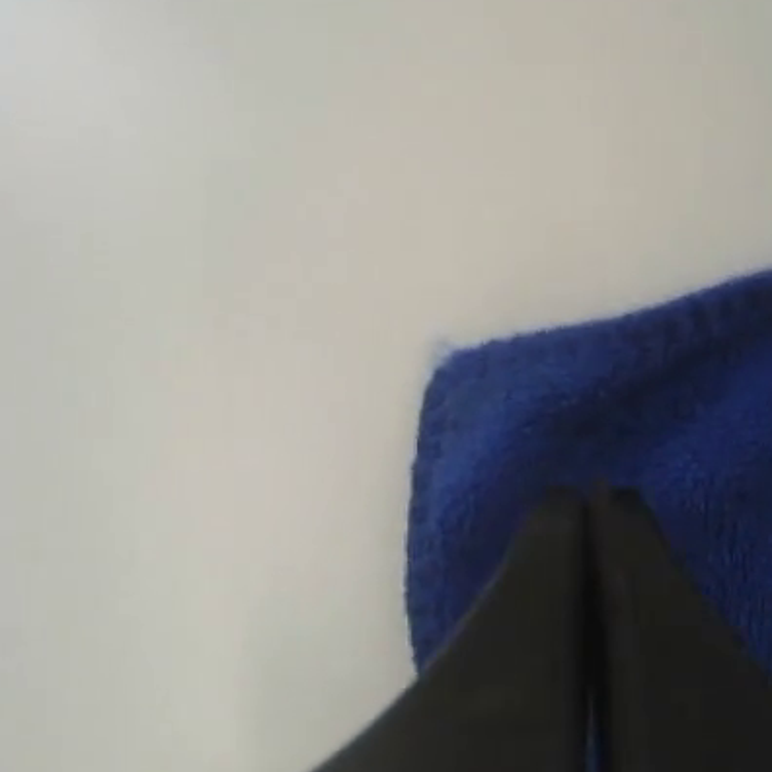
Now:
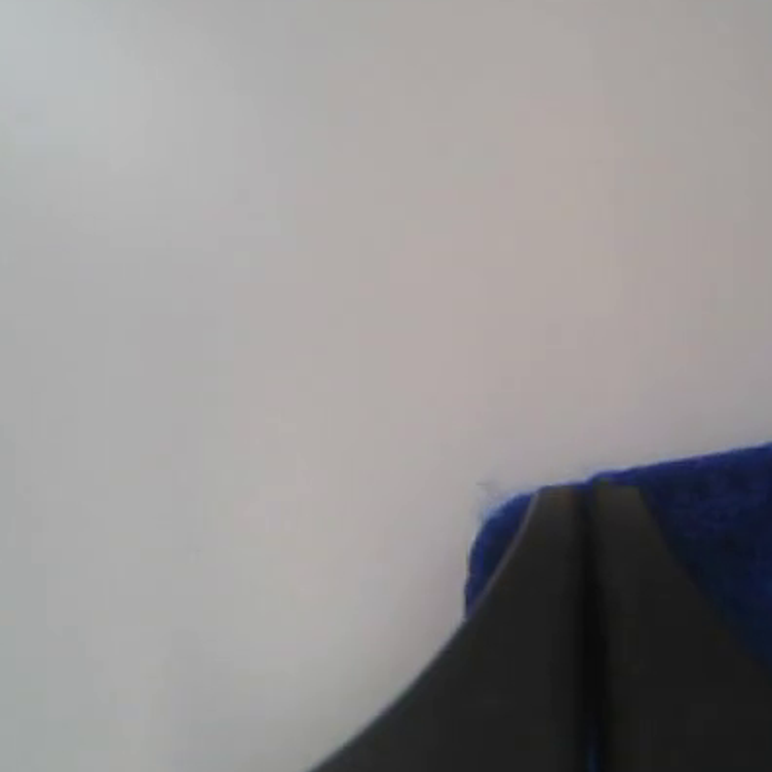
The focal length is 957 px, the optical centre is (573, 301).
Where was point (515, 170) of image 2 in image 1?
[427, 54]
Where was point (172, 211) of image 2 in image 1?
[125, 91]
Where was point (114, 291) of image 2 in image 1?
[75, 160]
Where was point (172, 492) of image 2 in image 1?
[133, 328]
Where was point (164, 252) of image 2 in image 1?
[119, 126]
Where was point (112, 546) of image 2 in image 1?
[81, 374]
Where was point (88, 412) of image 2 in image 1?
[57, 262]
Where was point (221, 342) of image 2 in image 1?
[171, 202]
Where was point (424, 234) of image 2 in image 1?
[347, 110]
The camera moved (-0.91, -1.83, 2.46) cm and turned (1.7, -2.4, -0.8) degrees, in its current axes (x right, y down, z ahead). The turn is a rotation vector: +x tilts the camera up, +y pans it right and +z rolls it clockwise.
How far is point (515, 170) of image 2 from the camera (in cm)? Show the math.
In image 1: (427, 54)
Lens distortion: small
Corrected for the turn = (427, 54) rotated by (-1.7, 2.4, 0.8) degrees = (472, 84)
Disparity in y = 84 - 170 = -86 px
Pixels from centre = 84 - 301 = -217 px
Depth = (focal length · move down - pixels from centre · move ahead) / disparity = (957 · (-1.83) - (-217) · 2.46) / (-86) = (-1751.31 - (-533.82)) / (-86) = -1217.49 / (-86) = 14.2 cm
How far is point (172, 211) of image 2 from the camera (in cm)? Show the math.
In image 1: (125, 91)
Lens distortion: small
Corrected for the turn = (125, 91) rotated by (-1.7, 2.4, 0.8) degrees = (178, 118)
Disparity in y = 118 - 211 = -93 px
Pixels from centre = 118 - 301 = -183 px
Depth = (focal length · move down - pixels from centre · move ahead) / disparity = (957 · (-1.83) - (-183) · 2.46) / (-93) = (-1751.31 - (-450.18)) / (-93) = -1301.13 / (-93) = 14.0 cm
